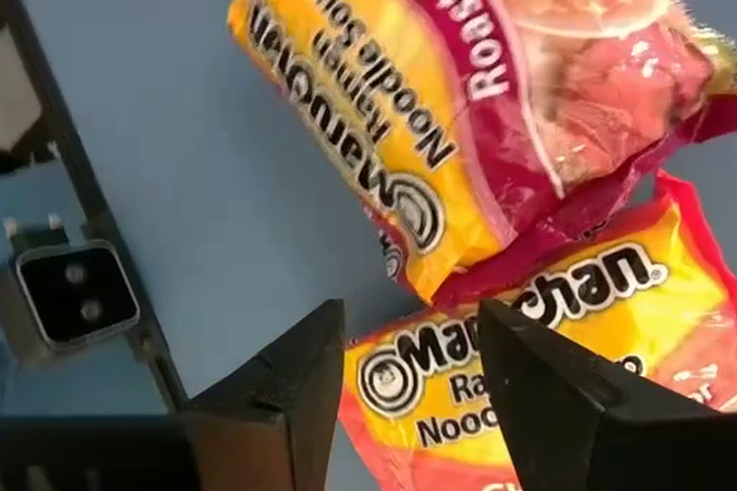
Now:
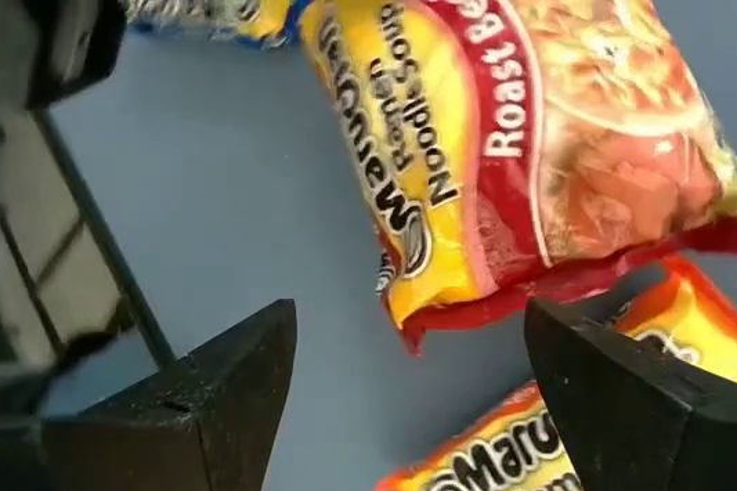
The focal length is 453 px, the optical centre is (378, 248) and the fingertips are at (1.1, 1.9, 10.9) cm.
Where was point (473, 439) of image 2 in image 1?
[424, 321]
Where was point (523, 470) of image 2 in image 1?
[468, 355]
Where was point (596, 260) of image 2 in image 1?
[607, 176]
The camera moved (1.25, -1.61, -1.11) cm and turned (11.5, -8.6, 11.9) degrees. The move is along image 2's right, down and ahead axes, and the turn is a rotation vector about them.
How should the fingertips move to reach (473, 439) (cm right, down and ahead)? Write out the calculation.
Match in image 1: (424, 321)
Lens distortion: small
Without the rotation = (424, 321) rotated by (-11.5, 8.6, -11.9) degrees = (524, 402)
Disparity in x = 524 - 473 = 51 px
Pixels from centre = 524 - 378 = 146 px
Depth = (focal length × move right - pixels from centre × move ahead) / disparity = (453 × 1.25 - 146 × (-1.11)) / 51 = (566.25 - (-162.06)) / 51 = 728.31 / 51 = 14.3 cm
Right of the camera = (x - centre x) × depth / focal length = (473 - 378) × 14.3 / 453 = 3.0 cm
Down from the camera = (y - centre y) × depth / focal length = (439 - 248) × 14.3 / 453 = 6.0 cm
Offset = (right, down, depth) - fingertips = (3.0, 6.0, 14.3) - (1.1, 1.9, 10.9) = (1.9, 4.1, 3.4) cm
Between the fingers? no
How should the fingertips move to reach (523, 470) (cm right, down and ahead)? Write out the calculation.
Match in image 1: (468, 355)
Lens distortion: small
Without the rotation = (468, 355) rotated by (-11.5, 8.6, -11.9) degrees = (583, 433)
Disparity in x = 583 - 523 = 60 px
Pixels from centre = 583 - 378 = 205 px
Depth = (focal length × move right - pixels from centre × move ahead) / disparity = (453 × 1.25 - 205 × (-1.11)) / 60 = (566.25 - (-227.55)) / 60 = 793.8 / 60 = 13.2 cm
Right of the camera = (x - centre x) × depth / focal length = (523 - 378) × 13.2 / 453 = 4.2 cm
Down from the camera = (y - centre y) × depth / focal length = (470 - 248) × 13.2 / 453 = 6.5 cm
Offset = (right, down, depth) - fingertips = (4.2, 6.5, 13.2) - (1.1, 1.9, 10.9) = (3.1, 4.6, 2.3) cm
Between the fingers? no
